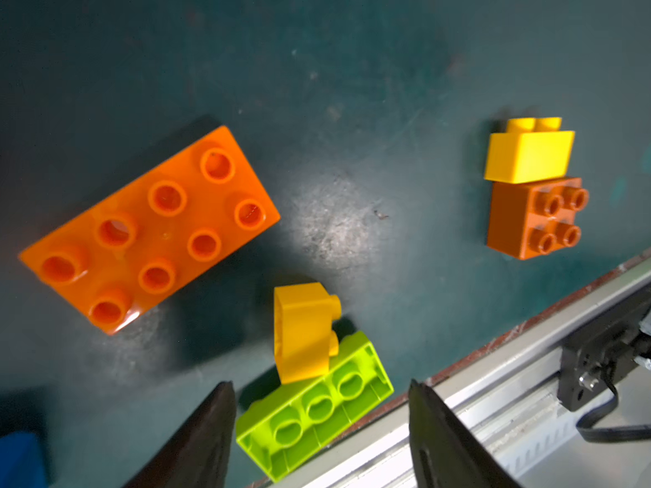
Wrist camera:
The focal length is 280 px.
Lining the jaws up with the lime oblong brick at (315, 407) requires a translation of 0 centimetres left and 2 centimetres down.
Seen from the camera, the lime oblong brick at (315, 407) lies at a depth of 12 centimetres.
